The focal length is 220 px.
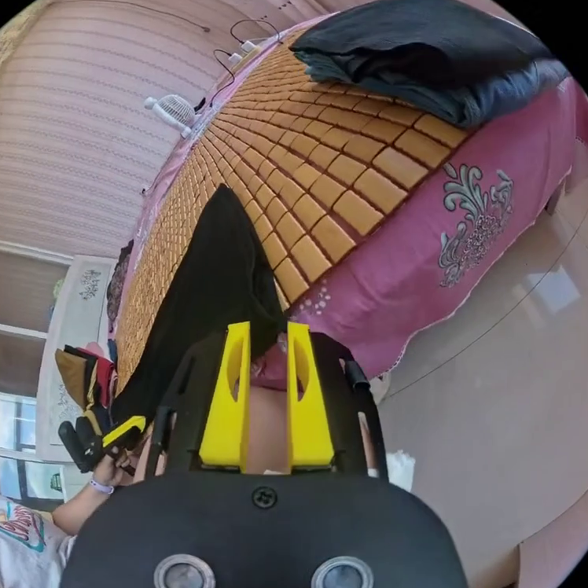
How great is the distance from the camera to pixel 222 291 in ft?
0.87

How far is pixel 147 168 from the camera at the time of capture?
61.84 inches

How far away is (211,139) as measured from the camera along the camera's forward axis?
55.5 centimetres

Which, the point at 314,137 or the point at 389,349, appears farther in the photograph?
the point at 389,349

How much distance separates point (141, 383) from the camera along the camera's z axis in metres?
0.47

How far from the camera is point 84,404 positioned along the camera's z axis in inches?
29.18

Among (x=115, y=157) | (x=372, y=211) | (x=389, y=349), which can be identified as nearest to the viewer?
(x=372, y=211)

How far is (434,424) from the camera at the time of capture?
1.555 ft

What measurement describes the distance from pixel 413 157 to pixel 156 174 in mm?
2268

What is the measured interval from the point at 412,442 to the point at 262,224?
0.67m

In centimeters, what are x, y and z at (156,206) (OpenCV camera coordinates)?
(-67.9, -47.1, 94.8)

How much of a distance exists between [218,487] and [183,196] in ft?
2.40

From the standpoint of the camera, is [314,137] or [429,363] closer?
[314,137]

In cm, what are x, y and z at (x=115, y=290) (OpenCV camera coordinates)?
(-132.8, -7.0, 131.8)

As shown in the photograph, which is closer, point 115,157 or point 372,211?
point 372,211

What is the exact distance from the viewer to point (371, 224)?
0.517 ft

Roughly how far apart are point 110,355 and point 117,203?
1594mm

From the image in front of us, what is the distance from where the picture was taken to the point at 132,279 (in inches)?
38.73

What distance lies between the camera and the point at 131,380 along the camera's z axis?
1.796 ft

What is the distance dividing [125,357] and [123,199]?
1768 millimetres

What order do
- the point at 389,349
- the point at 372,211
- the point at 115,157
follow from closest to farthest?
1. the point at 372,211
2. the point at 389,349
3. the point at 115,157

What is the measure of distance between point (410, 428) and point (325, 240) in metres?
0.62

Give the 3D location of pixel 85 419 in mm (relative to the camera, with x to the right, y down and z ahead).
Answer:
(-1035, 595, 651)
